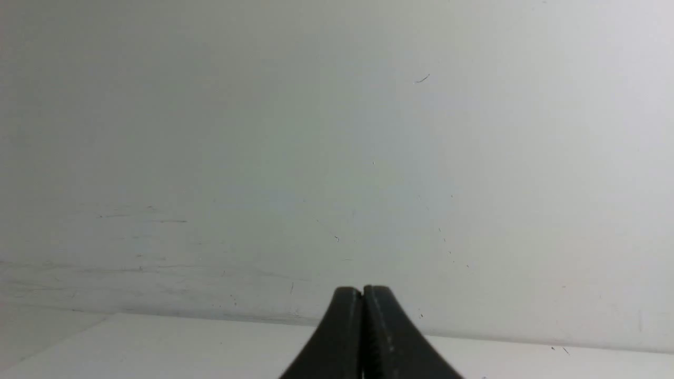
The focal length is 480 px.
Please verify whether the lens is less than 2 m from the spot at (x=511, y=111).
Yes.
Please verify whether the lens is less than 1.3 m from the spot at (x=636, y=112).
Yes.
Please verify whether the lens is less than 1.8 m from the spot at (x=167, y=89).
Yes.
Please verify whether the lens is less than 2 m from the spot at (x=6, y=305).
Yes.
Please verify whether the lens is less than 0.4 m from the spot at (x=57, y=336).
No.
